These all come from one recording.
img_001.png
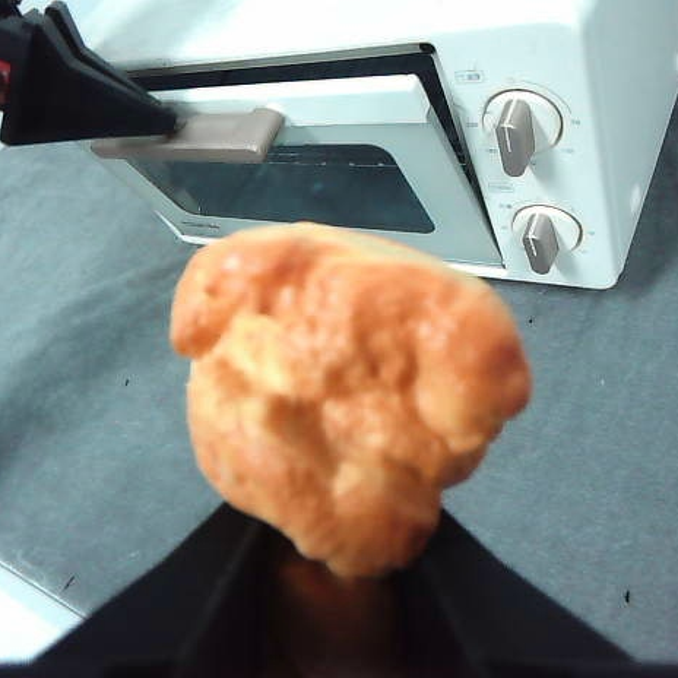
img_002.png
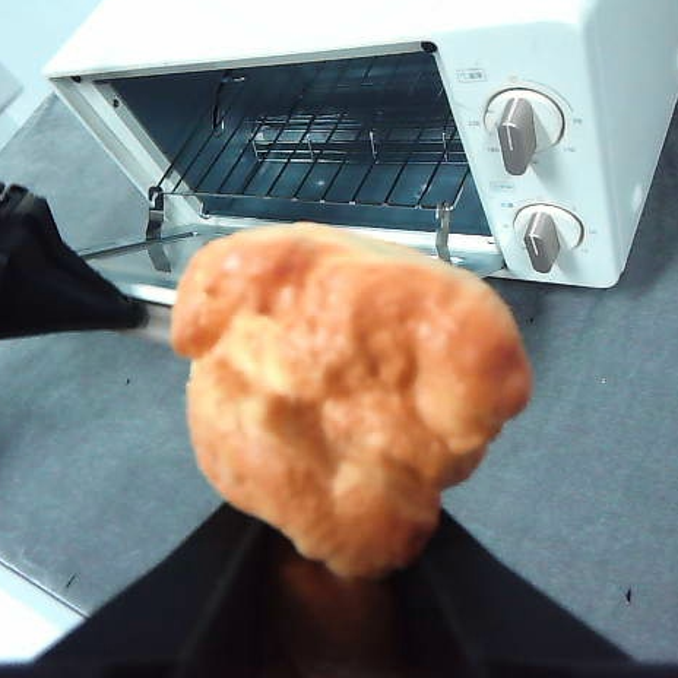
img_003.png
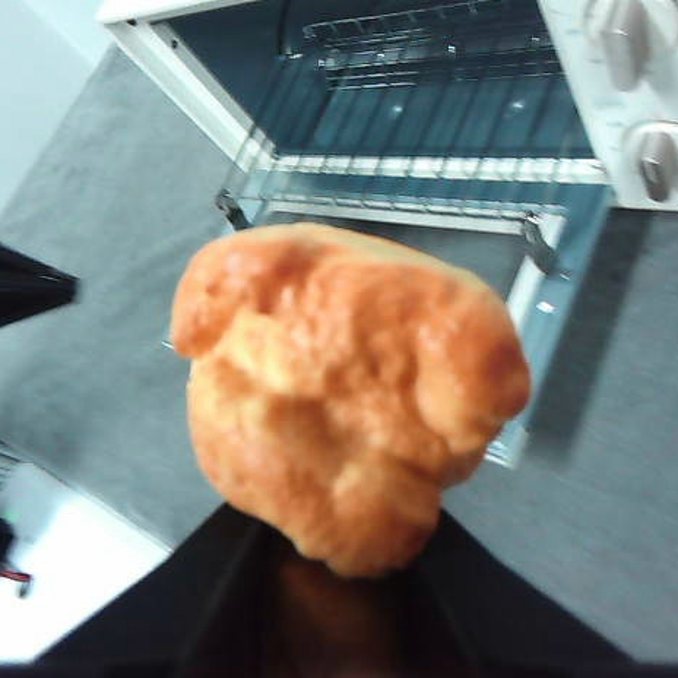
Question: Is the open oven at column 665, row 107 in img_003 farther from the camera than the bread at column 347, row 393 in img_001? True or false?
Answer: True.

